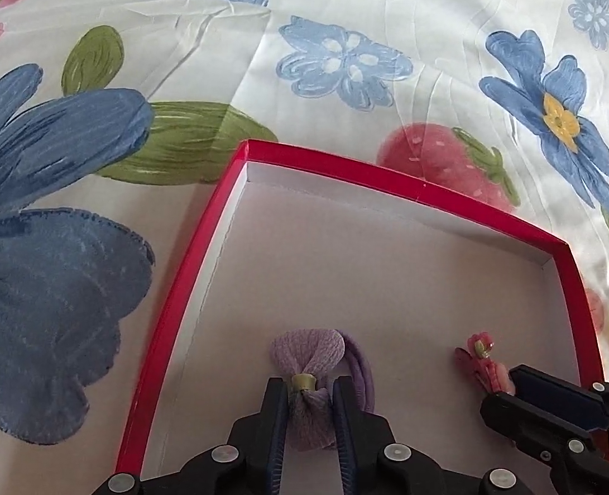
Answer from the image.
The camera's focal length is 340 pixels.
- Check: the spot at (352,367) nearer than 20 cm to camera? Yes or no?
- yes
- Check: the spot at (228,465) nearer than 10 cm to camera? Yes or no?
- yes
- Check: the spot at (134,442) nearer than 4 cm to camera? Yes or no?
- no
- Check: the spot at (413,205) nearer than 11 cm to camera? Yes or no?
- no
- Check: the spot at (456,120) nearer than 36 cm to camera? Yes or no?
- yes
- Check: the spot at (184,411) nearer than 30 cm to camera? Yes or no?
- yes
